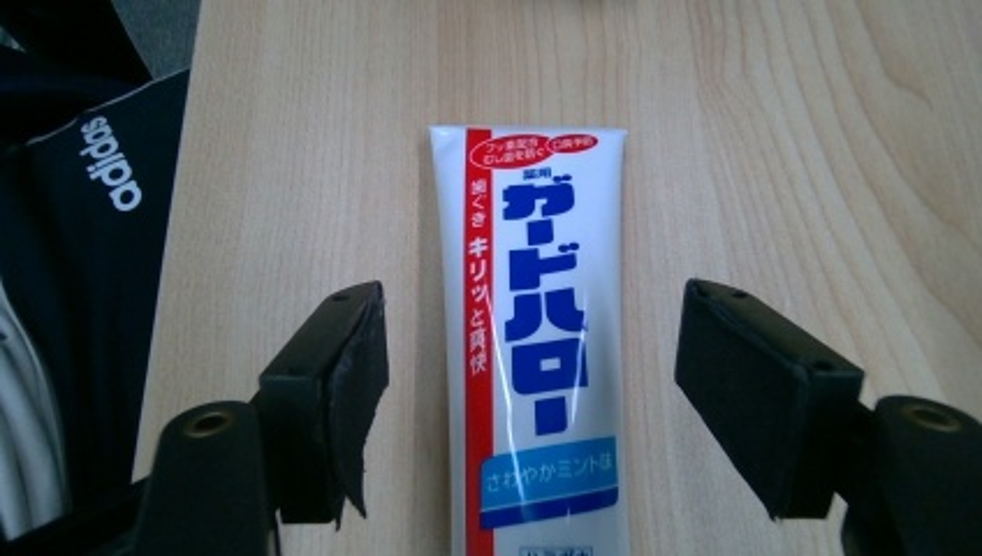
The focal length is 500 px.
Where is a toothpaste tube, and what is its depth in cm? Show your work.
Location: (526, 179)
Edge pixels: (448, 342), (619, 340)
Size in pixels = sqrt((619 - 448)^2 + (342 - 340)^2) = 171 px
True size ≈ 4.4 cm
Depth = focal length * true size / size in pixels = 500 * 4.4 / 171 = 12.9 cm
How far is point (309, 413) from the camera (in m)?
0.07
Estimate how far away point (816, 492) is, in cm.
6.9
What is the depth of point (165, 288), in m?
0.15
